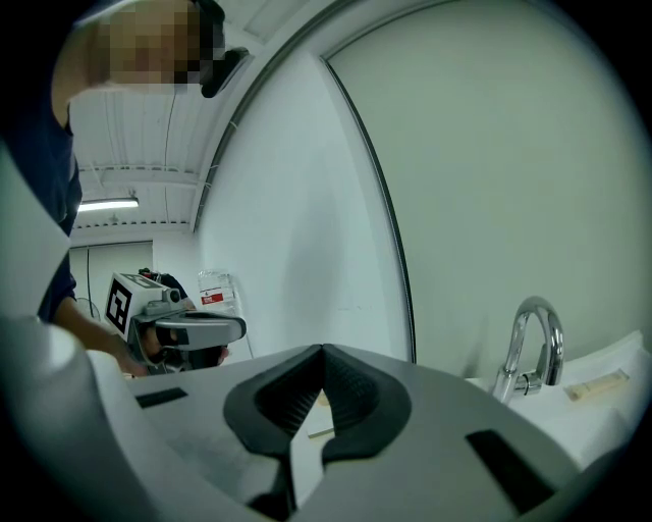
the spot at (446, 333) depth value:
36 centimeters
the spot at (433, 341) depth value:
39 centimeters
the spot at (215, 153) vs the spot at (429, 300) closest:
the spot at (429, 300)
camera depth of the spot at (205, 216):
204 centimeters
